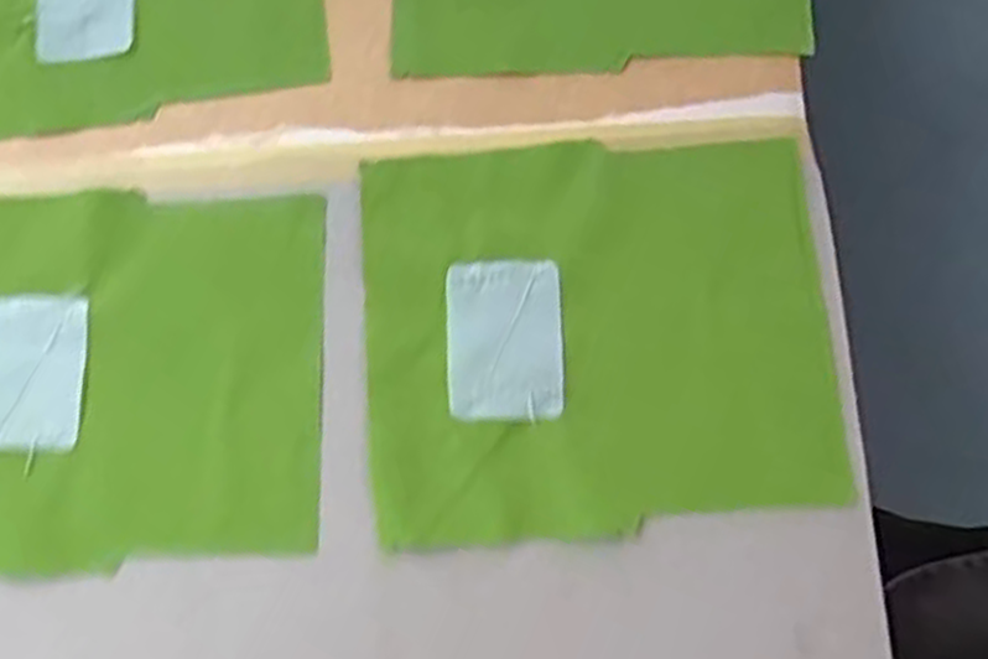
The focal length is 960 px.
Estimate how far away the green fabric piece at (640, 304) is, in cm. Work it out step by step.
Edge pixels: (366, 344), (832, 344)
Physical size ≈ 17.2 cm
Apparent size = 832 - 366 = 466 px
Distance = focal length × physical size / apparent size = 960 × 17.2 / 466 = 35.4 cm
